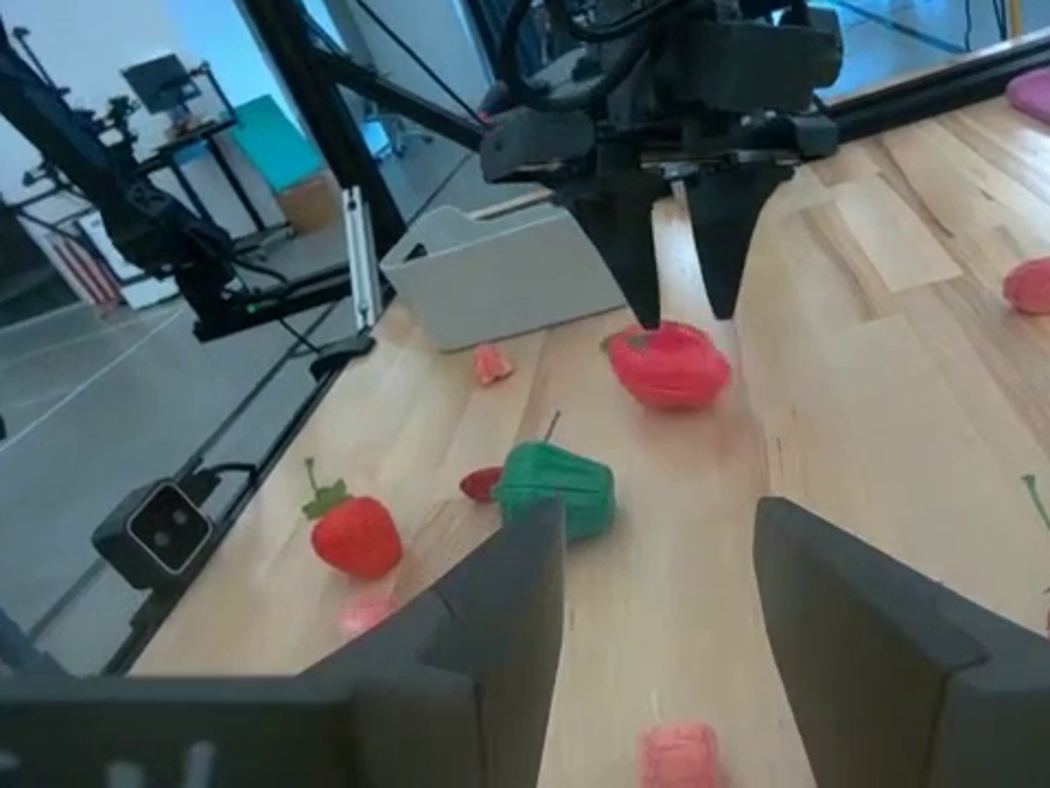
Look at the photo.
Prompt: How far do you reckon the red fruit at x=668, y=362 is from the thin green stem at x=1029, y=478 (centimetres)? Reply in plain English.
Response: The distance of the red fruit at x=668, y=362 from the thin green stem at x=1029, y=478 is about 17.2 centimeters.

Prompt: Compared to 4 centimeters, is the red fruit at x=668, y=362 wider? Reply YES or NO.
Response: YES

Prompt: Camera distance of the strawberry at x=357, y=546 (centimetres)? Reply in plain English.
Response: The scene depth at the strawberry at x=357, y=546 is 35.0 centimeters.

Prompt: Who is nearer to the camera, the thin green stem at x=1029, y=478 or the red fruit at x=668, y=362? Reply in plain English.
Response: Of the two, the thin green stem at x=1029, y=478 and the red fruit at x=668, y=362, the one nearest the camera is the thin green stem.

